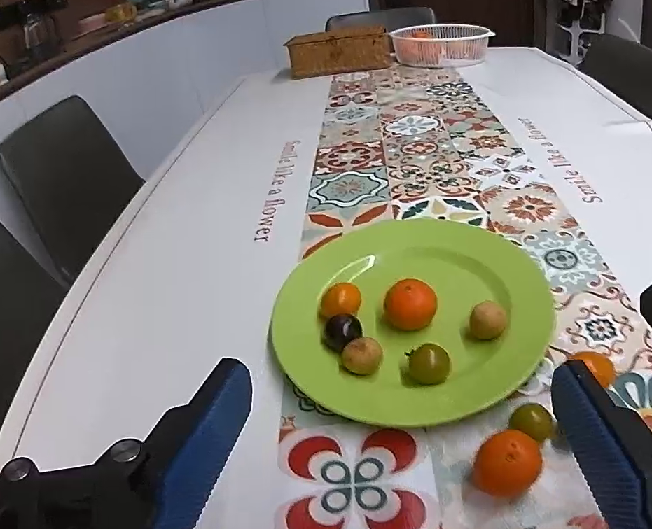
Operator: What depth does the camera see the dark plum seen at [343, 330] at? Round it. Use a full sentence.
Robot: In this image, the depth of the dark plum seen at [343, 330] is roughly 31 cm.
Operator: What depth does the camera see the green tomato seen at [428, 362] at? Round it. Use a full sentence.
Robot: In this image, the depth of the green tomato seen at [428, 362] is roughly 27 cm.
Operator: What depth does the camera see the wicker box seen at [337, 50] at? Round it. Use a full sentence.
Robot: In this image, the depth of the wicker box seen at [337, 50] is roughly 96 cm.
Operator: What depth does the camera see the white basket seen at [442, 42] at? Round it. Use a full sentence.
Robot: In this image, the depth of the white basket seen at [442, 42] is roughly 86 cm.
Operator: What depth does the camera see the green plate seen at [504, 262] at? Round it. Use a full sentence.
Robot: In this image, the depth of the green plate seen at [504, 262] is roughly 34 cm.
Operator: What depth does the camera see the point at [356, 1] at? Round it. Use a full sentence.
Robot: In this image, the depth of the point at [356, 1] is roughly 168 cm.
